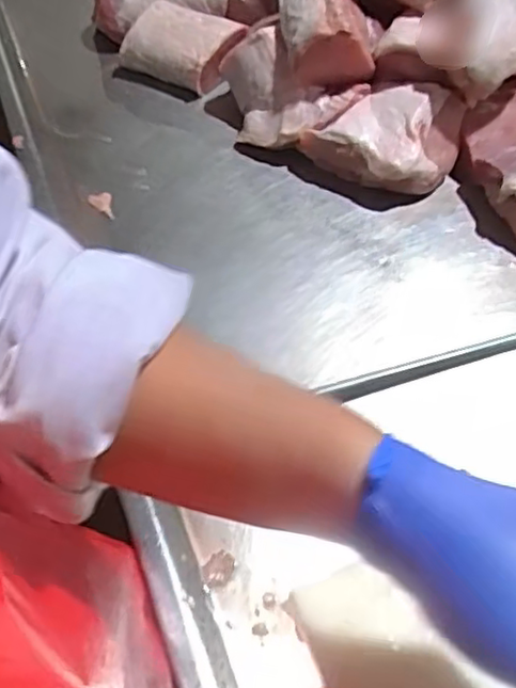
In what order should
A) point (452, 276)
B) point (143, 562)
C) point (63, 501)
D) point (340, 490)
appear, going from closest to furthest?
point (340, 490) → point (63, 501) → point (143, 562) → point (452, 276)

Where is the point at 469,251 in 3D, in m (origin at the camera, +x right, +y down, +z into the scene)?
(0.229, -0.102, 0.765)

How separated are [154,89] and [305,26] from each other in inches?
10.13

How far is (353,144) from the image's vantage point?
0.79 meters

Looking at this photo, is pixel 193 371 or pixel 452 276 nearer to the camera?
pixel 193 371

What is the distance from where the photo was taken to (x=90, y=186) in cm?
86.8

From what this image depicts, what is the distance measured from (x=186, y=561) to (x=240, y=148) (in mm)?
518

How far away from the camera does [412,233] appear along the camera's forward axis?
30.82 inches

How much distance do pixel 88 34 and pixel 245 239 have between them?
0.52 meters

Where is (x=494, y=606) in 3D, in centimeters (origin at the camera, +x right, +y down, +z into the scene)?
(8.2, 9.1, 25.2)

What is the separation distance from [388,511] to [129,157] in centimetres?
71.9

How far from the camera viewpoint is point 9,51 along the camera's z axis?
3.258ft

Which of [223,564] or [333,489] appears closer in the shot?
[333,489]

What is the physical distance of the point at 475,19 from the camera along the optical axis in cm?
72.7

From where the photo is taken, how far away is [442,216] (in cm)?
79.5

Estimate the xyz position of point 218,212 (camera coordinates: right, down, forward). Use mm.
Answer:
(-47, -154, 805)

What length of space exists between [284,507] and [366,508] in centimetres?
4.5

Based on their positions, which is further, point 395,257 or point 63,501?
point 395,257

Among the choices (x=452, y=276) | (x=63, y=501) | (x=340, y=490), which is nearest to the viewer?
(x=340, y=490)

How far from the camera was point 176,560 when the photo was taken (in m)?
0.57

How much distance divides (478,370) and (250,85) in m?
0.46

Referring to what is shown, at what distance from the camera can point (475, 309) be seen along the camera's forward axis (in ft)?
2.36

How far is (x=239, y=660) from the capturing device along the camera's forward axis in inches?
22.03
